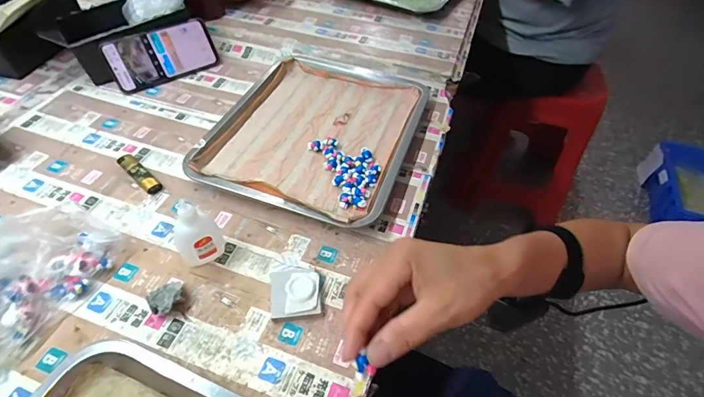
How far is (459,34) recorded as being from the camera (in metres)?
0.69

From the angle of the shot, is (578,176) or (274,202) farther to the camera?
(578,176)

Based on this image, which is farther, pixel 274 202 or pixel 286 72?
pixel 286 72

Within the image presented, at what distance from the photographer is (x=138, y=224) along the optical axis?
0.45 metres

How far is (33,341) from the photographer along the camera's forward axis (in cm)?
35.6

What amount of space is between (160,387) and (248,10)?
663 mm

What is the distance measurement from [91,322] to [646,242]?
0.52 m

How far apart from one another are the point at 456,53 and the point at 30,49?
0.67 metres

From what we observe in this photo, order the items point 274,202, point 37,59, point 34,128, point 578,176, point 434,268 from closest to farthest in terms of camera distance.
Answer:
point 434,268
point 274,202
point 34,128
point 37,59
point 578,176

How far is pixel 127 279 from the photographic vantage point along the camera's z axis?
40.1 centimetres

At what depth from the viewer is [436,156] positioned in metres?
0.53

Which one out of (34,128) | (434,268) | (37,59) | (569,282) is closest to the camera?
(434,268)

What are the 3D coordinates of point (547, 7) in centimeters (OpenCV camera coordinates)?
(40.4, -39.4, 79.6)

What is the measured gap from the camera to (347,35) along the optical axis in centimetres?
68.7

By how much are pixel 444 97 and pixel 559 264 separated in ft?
1.16

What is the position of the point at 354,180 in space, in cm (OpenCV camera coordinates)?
(0.3, -2.3, 48.7)

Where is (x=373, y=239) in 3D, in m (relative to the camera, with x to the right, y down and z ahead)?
(0.025, 0.047, 0.446)

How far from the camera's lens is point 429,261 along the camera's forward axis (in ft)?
0.89

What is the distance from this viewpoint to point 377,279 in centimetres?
27.1

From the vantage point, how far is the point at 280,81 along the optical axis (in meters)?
0.62

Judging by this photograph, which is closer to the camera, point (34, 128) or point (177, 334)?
point (177, 334)

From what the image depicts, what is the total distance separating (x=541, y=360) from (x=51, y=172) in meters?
1.14

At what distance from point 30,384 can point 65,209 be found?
0.534ft
